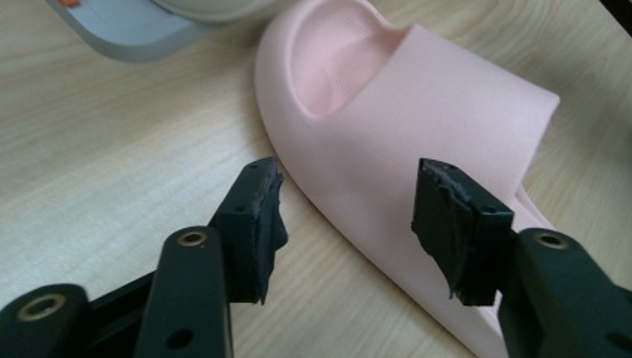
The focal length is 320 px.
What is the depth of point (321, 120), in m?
0.142
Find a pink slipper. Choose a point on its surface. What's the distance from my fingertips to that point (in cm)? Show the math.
Where the fingertips would meet: at (345, 184), depth ≈ 11.2 cm
Pink slipper: at (377, 97), depth ≈ 13.8 cm
Forward = object depth - fingertip depth = 13.8 - 11.2 = 2.6 cm
Right of the fingertips ≈ 1.6 cm
Down from the fingertips ≈ -3.7 cm
Total distance = √(forward² + right² + down²) = √(2.6² + 1.6² + (-3.7)²) = 4.8 cm
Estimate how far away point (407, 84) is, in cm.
13.9
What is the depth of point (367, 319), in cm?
15.8
